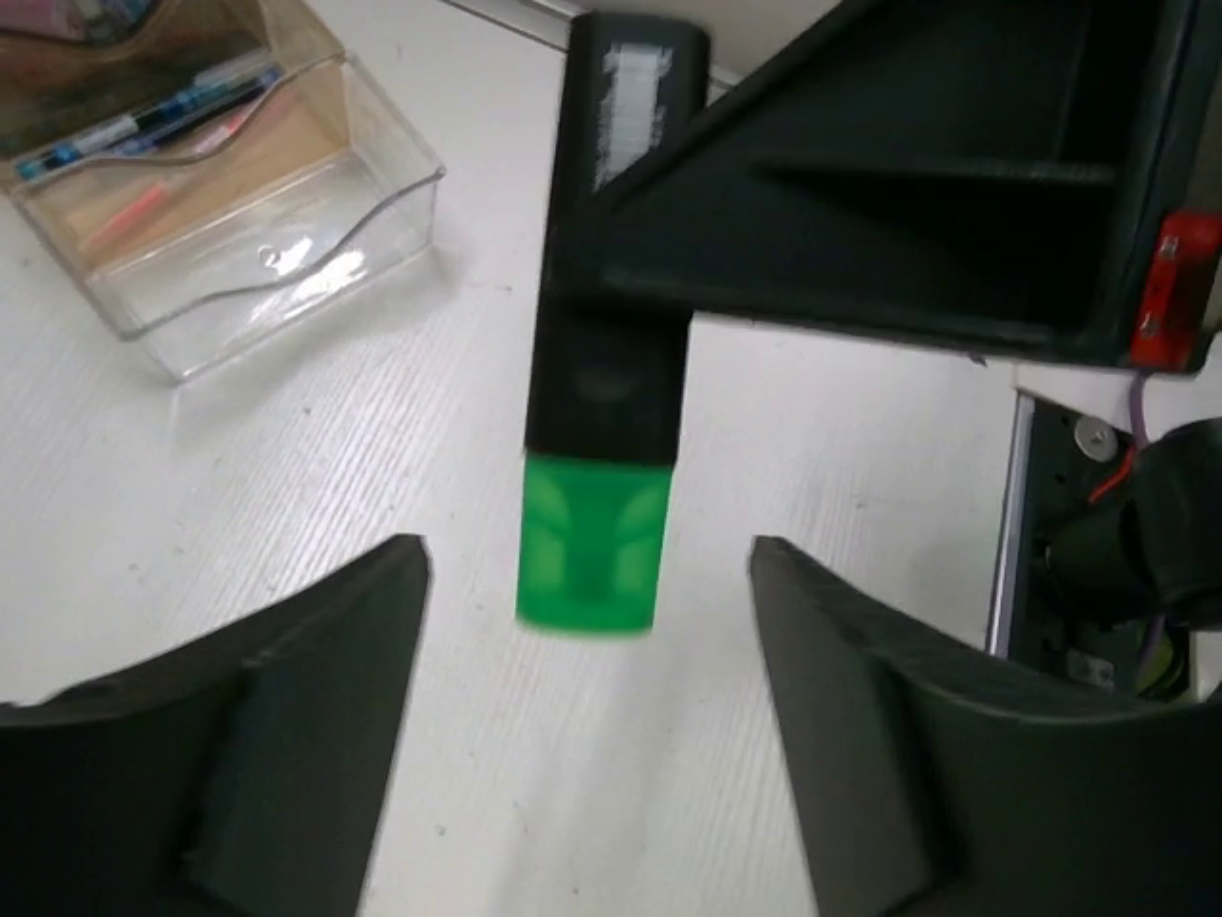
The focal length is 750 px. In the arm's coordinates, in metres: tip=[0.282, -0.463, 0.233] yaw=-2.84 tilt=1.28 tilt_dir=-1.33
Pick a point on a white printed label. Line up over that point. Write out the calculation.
White printed label: at (631, 119)
Where the gripper would land: (587, 550)
Gap right in the image ≈ -0.002 m
Gap up in the image ≈ 0.056 m
Image right, in the arm's axes = (cos(yaw), sin(yaw)) = (cos(-2.84), sin(-2.84)) = (-0.955, -0.297)
Image up, in the arm's axes = (-sin(yaw), cos(yaw)) = (0.297, -0.955)
Move = gap right × image right + gap up × image up = -0.002 × (-0.955, -0.297) + 0.056 × (0.297, -0.955) = (0.019, -0.053) m
Target = tip + move = (0.282, -0.463) + (0.019, -0.053) = (0.301, -0.516) m
Distance to move = √(0.019² + (-0.053)²) = 0.056 m
Lined up to begin with (within 0.02 m)? 0.056 ≥ 0.02, so no
